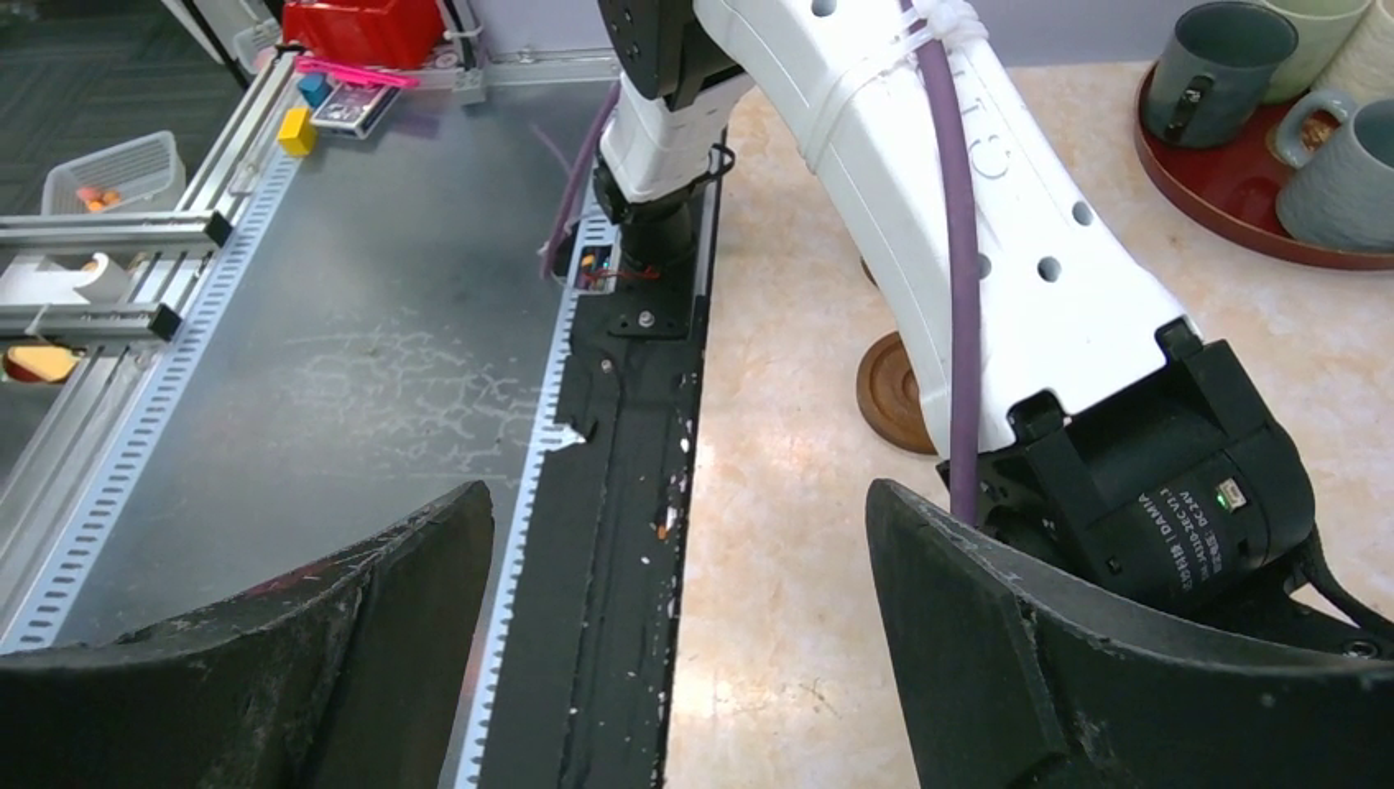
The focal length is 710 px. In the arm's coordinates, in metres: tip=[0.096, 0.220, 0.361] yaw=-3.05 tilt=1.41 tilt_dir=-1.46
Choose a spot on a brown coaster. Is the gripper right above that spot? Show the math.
Brown coaster: at (888, 390)
Going straight down, the gripper lands at: (739, 718)
Offset right in the picture ≈ 0.121 m
Offset up in the picture ≈ 0.230 m
Picture right, in the arm's axes = (cos(yaw), sin(yaw)) = (cos(-3.05), sin(-3.05)) = (-0.996, -0.091)
Picture up, in the arm's axes = (-sin(yaw), cos(yaw)) = (0.091, -0.996)
Move = offset right * picture right + offset up * picture up = 0.121 * (-0.996, -0.091) + 0.230 * (0.091, -0.996) = (-0.100, -0.240) m
Target = tip + move = (0.096, 0.220) + (-0.100, -0.240) = (-0.004, -0.020) m
Distance to move = sqrt((-0.100)^2 + (-0.240)^2) = 0.260 m
Lined up (within 0.02 m)? 0.260 >= 0.02, so no
